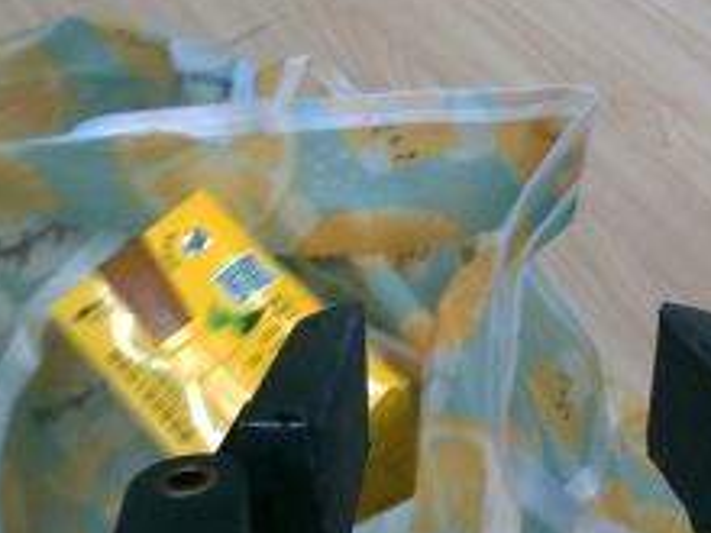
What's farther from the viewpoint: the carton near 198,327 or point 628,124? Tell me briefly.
Point 628,124.
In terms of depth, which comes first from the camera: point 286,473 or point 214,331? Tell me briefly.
Closer: point 286,473
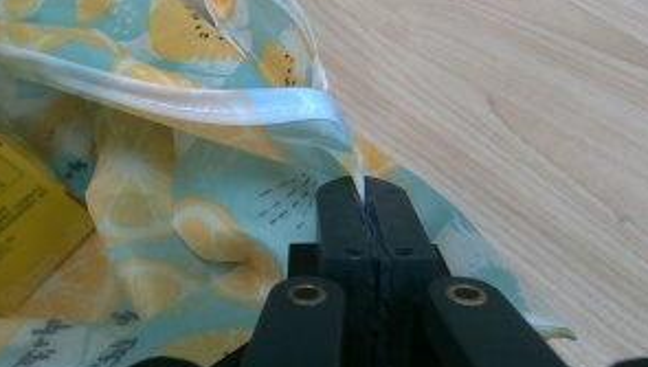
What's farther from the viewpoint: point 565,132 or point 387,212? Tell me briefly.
Point 565,132.
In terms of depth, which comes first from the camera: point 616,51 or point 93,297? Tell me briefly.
Closer: point 93,297
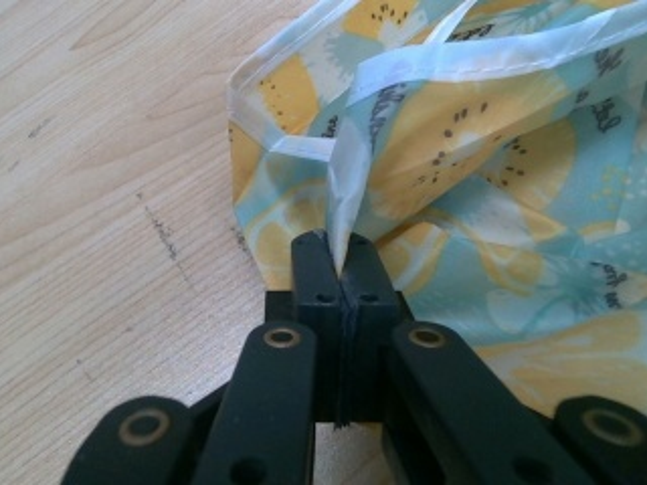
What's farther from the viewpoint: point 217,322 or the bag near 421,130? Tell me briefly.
Point 217,322.
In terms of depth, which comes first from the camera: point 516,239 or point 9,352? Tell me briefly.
Closer: point 516,239
